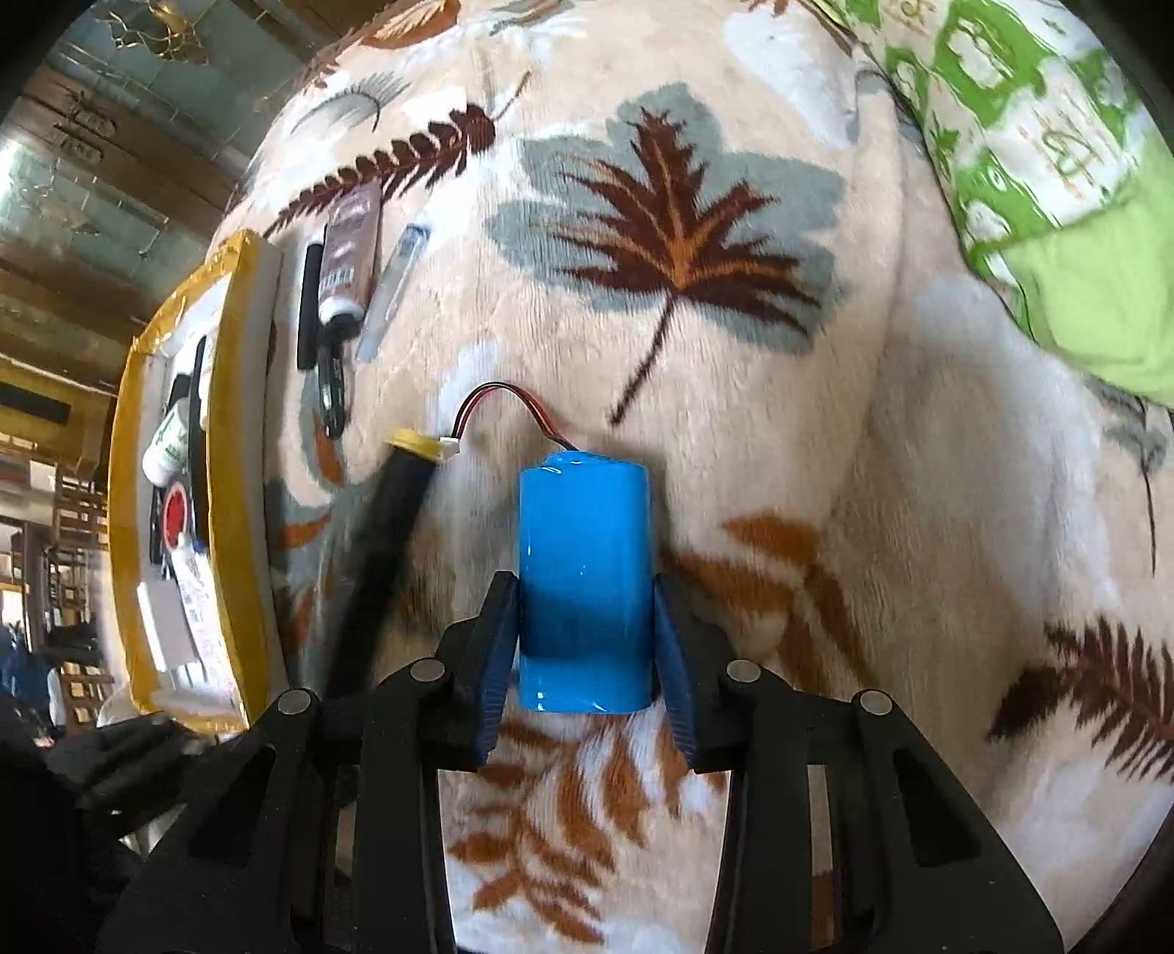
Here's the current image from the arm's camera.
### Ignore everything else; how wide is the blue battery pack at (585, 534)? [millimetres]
Around 33mm, I'd say.

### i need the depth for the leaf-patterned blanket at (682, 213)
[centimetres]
The camera is 13.5cm from the leaf-patterned blanket at (682, 213).

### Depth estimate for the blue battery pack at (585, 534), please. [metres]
0.112m, roughly.

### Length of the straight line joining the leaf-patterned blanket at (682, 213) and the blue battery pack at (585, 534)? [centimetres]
My estimate is 11.3cm.

